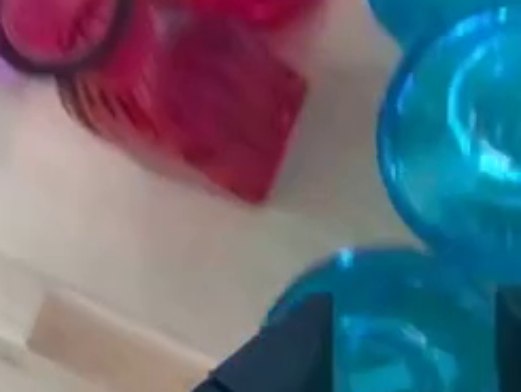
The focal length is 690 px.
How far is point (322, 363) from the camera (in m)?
0.082
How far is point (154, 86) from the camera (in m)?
0.179
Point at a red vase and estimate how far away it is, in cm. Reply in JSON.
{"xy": [177, 88], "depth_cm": 18.5}
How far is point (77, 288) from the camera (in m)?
0.262
